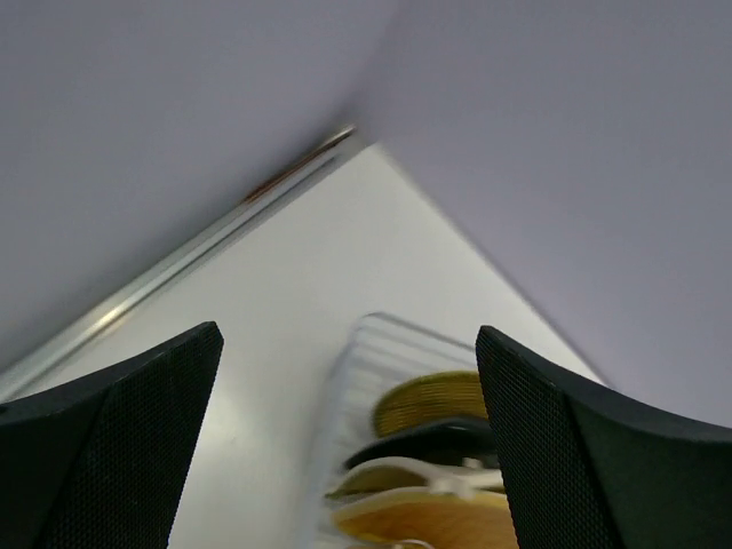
Q1. The spot at pixel column 61, row 380 is less than 8 inches from camera, true?
A1. no

Q2. What's the camera's distance to the yellowish woven plate (inches)?
A2. Approximately 15.3 inches.

Q3. Let me know the depth of the spot at pixel column 78, row 526. Measure in inches.
A3. Depth: 3.1 inches.

Q4. Checking: how far is the black plate from my camera right now (inches)?
A4. Maybe 12.8 inches.

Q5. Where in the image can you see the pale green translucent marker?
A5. I don't see the pale green translucent marker anywhere in the frame.

